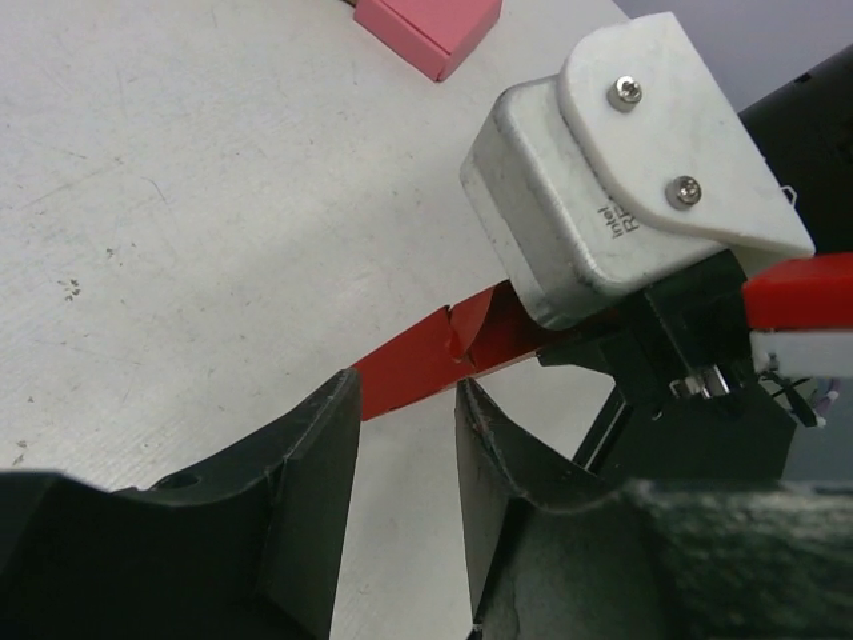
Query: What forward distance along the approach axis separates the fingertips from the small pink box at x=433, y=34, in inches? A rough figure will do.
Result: Around 14 in to go.
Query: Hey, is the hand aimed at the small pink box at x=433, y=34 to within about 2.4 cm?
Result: No
